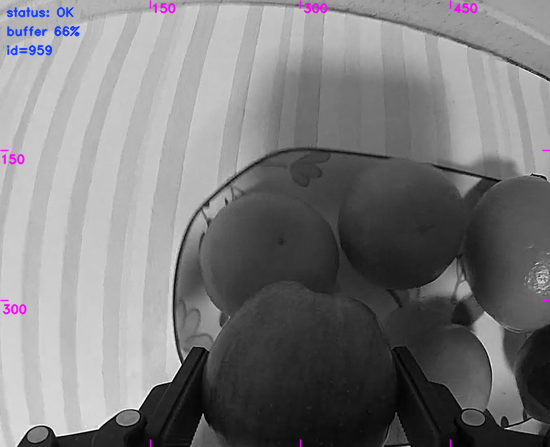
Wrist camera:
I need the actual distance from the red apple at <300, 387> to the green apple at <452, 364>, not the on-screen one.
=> 9 centimetres
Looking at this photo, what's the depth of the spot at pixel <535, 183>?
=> 13 centimetres
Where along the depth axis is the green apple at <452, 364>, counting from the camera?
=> 13 centimetres
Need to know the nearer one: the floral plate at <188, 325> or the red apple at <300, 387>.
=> the red apple
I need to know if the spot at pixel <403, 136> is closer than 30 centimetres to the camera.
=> yes
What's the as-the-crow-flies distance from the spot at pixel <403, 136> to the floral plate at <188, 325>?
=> 17 centimetres
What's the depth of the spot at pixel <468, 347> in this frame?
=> 13 centimetres
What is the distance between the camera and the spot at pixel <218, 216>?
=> 14 centimetres
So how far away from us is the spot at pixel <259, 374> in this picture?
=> 8 centimetres
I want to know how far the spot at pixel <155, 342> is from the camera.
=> 18 centimetres
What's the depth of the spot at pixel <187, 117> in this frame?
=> 20 centimetres
